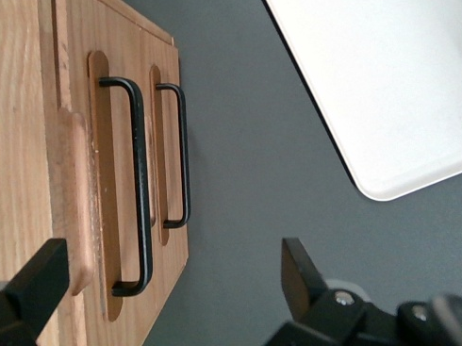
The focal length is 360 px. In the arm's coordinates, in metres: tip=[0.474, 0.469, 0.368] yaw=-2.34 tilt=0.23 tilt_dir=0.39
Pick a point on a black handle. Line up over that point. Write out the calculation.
Black handle: pixel (169, 223)
Where the gripper would land: (245, 146)
Gap right in the image ~ -0.079 m
Gap up in the image ~ -0.078 m
Image right, in the arm's axes = (cos(yaw), sin(yaw)) = (cos(-2.34), sin(-2.34)) = (-0.696, -0.718)
Image up, in the arm's axes = (-sin(yaw), cos(yaw)) = (0.718, -0.696)
Move = gap right * image right + gap up * image up = -0.079 * (-0.696, -0.718) + (-0.078) * (0.718, -0.696) = (-0.001, 0.111) m
Goal = tip + move = (0.474, 0.469) + (-0.001, 0.111) = (0.473, 0.580) m
Length of the move = sqrt((-0.001)**2 + 0.111**2) = 0.111 m
Lined up before the move (within 0.02 m)? 0.111 >= 0.02, so no
